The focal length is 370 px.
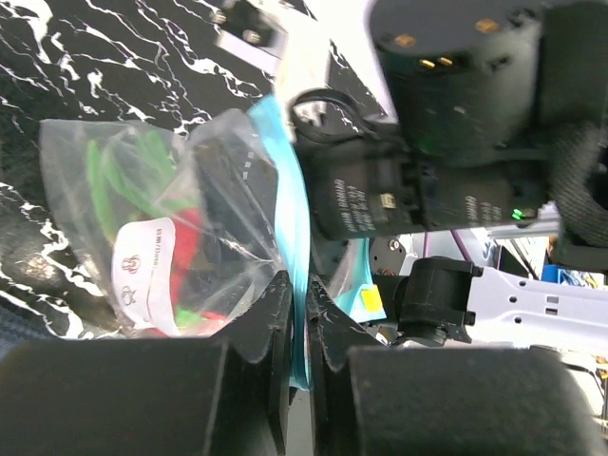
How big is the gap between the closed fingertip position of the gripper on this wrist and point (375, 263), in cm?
35.5

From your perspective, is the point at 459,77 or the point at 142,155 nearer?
the point at 459,77

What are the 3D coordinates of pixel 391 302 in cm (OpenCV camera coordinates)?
(9.6, 7.9, 41.1)

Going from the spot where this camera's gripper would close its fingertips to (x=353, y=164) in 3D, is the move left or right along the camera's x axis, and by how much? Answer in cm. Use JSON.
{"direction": "right", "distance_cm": 2.5}

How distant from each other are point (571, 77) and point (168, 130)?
0.30 m

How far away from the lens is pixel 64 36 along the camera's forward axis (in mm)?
285

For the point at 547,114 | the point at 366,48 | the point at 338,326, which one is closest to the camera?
the point at 338,326

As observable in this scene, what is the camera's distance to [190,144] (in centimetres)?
34.0

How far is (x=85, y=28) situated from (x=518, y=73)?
0.33 m

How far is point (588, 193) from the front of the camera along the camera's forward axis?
133 mm

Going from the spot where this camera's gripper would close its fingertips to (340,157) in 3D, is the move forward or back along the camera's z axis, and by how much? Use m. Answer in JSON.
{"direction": "forward", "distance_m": 0.035}

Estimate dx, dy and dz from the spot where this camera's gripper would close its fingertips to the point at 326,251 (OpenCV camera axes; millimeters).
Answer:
(13, -9, 53)

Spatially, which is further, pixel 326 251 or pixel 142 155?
pixel 142 155

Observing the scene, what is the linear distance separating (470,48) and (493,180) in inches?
2.81

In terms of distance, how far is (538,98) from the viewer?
11.9cm

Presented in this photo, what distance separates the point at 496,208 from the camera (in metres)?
0.16

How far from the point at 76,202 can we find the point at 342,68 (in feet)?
1.19

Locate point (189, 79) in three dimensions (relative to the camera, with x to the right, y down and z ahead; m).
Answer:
(-0.110, -0.144, 0.349)

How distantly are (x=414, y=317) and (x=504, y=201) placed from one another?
0.24 m

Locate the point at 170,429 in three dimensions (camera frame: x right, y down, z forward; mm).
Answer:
(-12, 18, 32)

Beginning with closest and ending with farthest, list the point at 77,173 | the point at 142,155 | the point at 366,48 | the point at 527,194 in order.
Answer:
1. the point at 527,194
2. the point at 77,173
3. the point at 142,155
4. the point at 366,48

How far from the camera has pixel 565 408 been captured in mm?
31

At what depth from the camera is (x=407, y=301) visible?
385 millimetres

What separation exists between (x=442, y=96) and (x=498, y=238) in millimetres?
700

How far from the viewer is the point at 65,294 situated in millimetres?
273

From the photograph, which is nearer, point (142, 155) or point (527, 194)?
point (527, 194)

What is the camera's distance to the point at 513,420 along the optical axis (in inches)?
1.18
